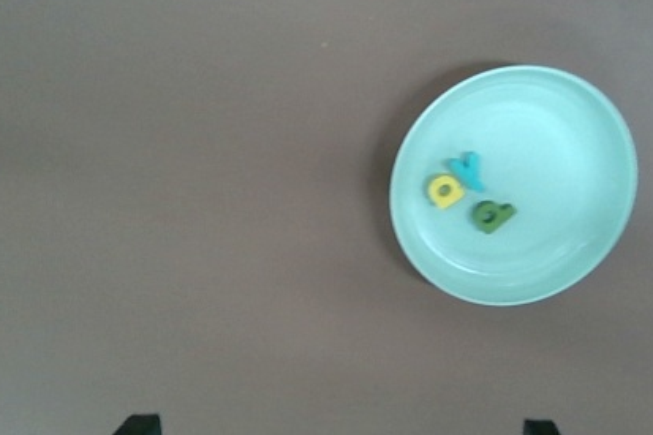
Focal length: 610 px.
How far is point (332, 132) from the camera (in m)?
0.48
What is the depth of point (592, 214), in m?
0.51
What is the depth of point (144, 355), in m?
0.53
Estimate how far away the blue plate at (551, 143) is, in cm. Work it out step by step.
Real size ~ 19.8 cm
Opposite edges: (391, 185), (636, 185)
Size in pixels = 636 - 391 = 245 px
Depth = focal length * real size / size in pixels = 610 * 19.8 / 245 = 49.3 cm
